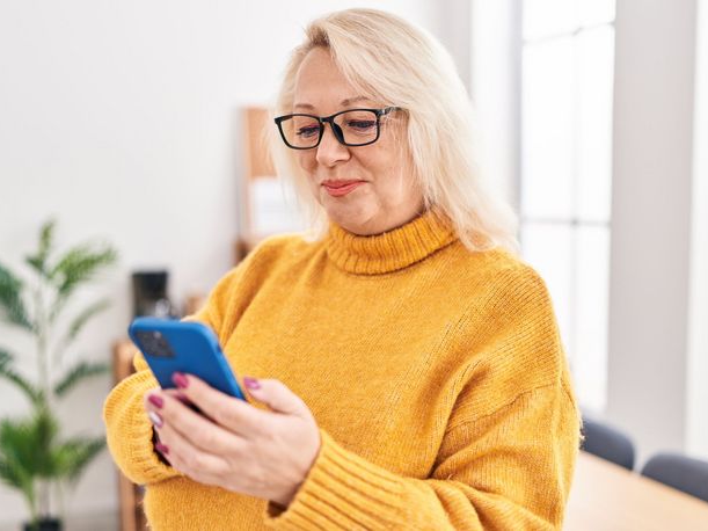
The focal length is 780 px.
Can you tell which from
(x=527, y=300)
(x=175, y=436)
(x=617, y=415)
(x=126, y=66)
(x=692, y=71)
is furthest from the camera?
(x=126, y=66)

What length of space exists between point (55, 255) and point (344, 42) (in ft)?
8.98

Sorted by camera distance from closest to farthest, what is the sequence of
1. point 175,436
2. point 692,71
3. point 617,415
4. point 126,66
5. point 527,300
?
point 175,436
point 527,300
point 692,71
point 617,415
point 126,66

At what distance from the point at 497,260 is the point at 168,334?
49 centimetres

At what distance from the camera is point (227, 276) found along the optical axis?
1462mm

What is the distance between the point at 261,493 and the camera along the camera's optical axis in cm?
81

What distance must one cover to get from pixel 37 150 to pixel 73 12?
0.61m

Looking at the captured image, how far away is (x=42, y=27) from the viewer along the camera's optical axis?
338 centimetres

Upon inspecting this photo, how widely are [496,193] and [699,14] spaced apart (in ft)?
5.18

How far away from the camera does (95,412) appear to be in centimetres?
361

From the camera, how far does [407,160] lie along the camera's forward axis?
1.13 meters

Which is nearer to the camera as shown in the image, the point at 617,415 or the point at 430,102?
the point at 430,102

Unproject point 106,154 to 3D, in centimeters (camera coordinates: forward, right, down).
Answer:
(351, -110, -49)

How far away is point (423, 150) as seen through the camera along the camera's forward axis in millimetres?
1118

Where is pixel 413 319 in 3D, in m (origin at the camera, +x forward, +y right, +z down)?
(1.10, 0.08, 0.08)

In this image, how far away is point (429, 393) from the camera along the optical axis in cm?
103

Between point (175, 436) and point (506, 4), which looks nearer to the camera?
point (175, 436)

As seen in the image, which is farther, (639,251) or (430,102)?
(639,251)

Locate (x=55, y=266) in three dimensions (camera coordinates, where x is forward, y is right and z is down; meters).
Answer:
(3.43, -1.29, 0.00)

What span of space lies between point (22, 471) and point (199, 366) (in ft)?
9.03

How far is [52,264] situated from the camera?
3484mm

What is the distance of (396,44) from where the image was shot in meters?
1.11

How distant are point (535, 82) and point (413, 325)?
2906 millimetres
